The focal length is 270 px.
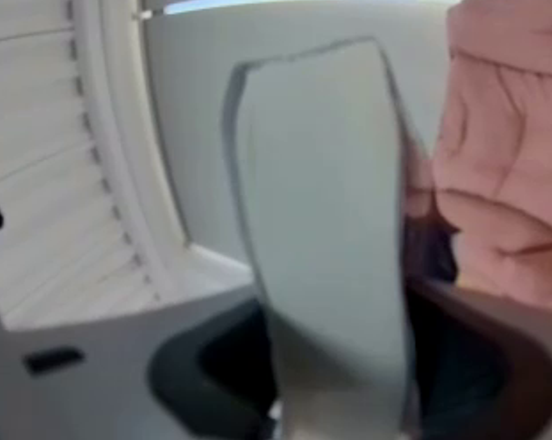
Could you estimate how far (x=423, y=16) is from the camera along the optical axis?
2.078ft

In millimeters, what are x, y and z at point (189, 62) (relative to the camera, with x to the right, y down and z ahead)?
(-515, -812, 1306)

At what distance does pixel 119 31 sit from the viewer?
1299mm

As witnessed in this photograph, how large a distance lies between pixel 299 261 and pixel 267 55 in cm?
120.8

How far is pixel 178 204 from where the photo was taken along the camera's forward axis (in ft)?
6.944

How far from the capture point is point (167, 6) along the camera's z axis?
46.30 inches

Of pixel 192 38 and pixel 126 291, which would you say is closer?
pixel 192 38

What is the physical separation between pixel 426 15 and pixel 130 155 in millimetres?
1882

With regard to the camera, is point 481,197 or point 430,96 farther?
point 430,96

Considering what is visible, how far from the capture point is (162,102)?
1.594 metres

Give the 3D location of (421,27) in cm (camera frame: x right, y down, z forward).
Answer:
(47.6, -65.4, 65.9)

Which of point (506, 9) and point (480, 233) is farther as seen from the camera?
point (480, 233)

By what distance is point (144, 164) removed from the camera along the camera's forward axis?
183.5cm

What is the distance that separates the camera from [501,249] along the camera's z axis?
0.471 meters

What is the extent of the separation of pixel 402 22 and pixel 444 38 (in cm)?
16.6

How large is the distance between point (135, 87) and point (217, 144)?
0.680 meters

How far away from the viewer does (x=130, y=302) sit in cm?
239.4

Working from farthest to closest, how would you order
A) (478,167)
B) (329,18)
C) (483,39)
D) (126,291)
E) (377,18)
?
(126,291), (329,18), (377,18), (478,167), (483,39)

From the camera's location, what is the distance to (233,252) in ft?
6.746

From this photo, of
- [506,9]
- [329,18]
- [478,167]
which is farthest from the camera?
[329,18]

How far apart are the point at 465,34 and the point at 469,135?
0.821 feet

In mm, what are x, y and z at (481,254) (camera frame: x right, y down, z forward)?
(460, 106, 507)

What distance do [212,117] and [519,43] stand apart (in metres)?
1.427
